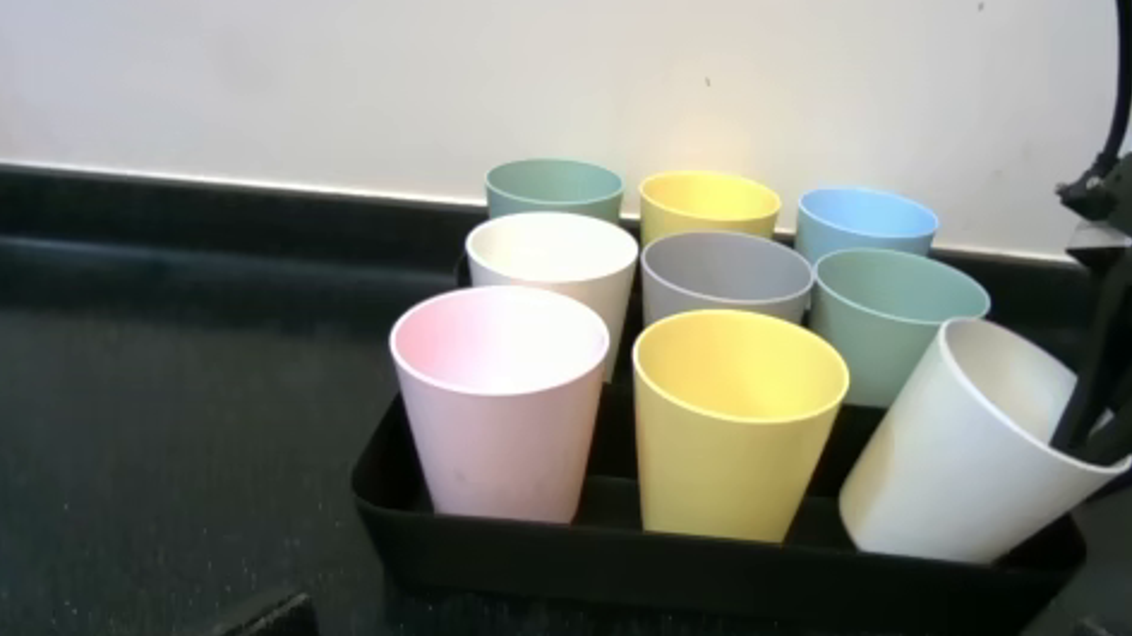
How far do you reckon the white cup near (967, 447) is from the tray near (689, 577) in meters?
0.104 m
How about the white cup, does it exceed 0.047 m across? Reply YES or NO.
YES
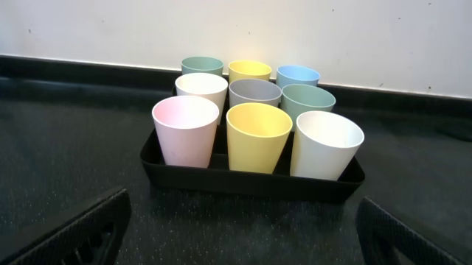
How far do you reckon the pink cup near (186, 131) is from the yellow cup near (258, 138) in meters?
0.077 m
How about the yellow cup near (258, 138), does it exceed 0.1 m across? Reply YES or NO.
NO
